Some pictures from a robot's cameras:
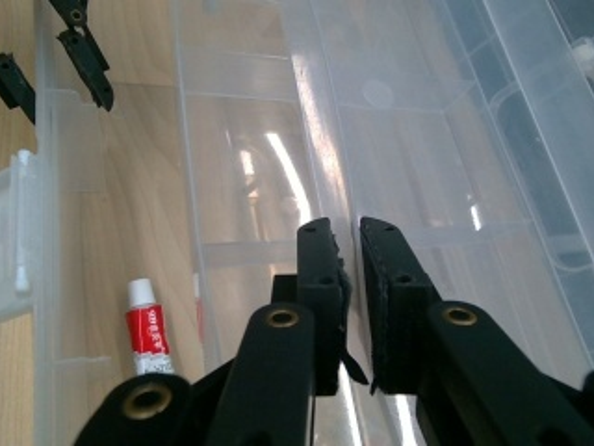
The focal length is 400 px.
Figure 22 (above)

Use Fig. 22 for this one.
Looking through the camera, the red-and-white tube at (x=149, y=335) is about 0.233 m away.
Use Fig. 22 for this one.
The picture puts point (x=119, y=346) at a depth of 0.246 m.
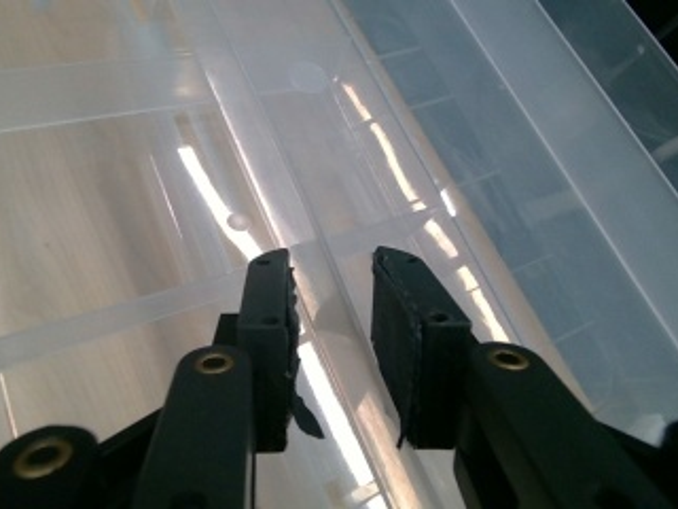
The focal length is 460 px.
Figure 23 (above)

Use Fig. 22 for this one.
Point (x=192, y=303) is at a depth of 0.270 m.
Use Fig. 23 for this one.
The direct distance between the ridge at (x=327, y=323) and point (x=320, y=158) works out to 0.125 m.
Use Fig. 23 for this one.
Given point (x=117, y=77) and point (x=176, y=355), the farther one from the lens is point (x=117, y=77).
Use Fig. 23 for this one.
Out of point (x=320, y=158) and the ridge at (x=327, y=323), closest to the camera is the ridge at (x=327, y=323).
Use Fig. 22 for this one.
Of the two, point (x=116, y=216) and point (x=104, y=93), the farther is point (x=116, y=216).
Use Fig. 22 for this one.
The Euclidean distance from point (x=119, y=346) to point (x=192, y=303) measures 0.049 m.
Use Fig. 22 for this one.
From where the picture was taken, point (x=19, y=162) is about 0.174 m away.
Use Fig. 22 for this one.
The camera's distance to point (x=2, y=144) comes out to 0.268 m.
